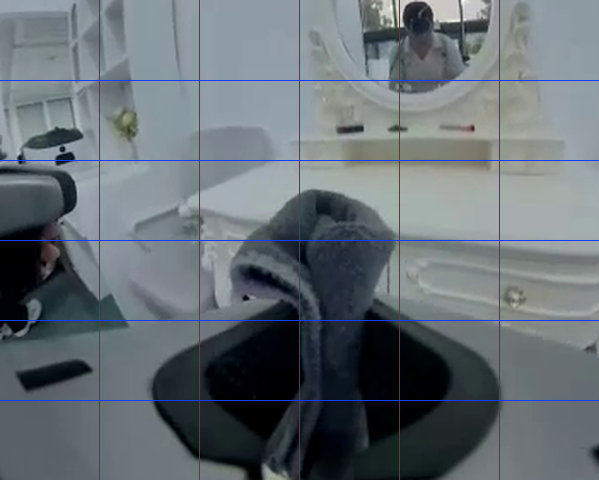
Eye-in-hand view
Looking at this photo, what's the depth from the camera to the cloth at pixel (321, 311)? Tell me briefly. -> 0.098 m or so.
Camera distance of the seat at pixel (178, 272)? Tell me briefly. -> About 0.939 m.
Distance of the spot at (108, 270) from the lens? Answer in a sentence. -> It's 0.983 m away.
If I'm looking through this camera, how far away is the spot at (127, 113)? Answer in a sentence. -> The depth is 1.196 m.
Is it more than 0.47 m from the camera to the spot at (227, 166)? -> Yes
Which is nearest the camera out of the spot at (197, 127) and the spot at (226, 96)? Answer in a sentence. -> The spot at (226, 96) sits closer.
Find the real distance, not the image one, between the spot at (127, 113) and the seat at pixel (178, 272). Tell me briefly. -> Around 0.978 m.
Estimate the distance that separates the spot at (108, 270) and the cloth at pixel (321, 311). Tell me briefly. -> Roughly 1.194 m in a straight line.
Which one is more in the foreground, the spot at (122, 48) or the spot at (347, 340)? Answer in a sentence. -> That's the spot at (347, 340).
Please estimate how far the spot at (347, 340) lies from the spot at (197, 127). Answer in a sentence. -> The distance is about 1.246 m.
